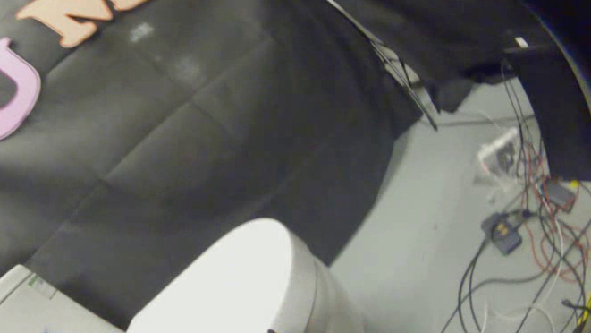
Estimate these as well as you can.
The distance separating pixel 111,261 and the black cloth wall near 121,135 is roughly 15.0 inches.
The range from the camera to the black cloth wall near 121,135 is 24.6 inches.
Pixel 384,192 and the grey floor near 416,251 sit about 14.0 inches from each other.
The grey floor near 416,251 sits 27.0 inches from the camera.
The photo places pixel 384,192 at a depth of 40.0 inches.
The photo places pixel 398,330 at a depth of 20.1 inches.
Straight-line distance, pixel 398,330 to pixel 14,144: 41.8 inches.
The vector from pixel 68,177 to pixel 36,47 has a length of 18.0 inches.
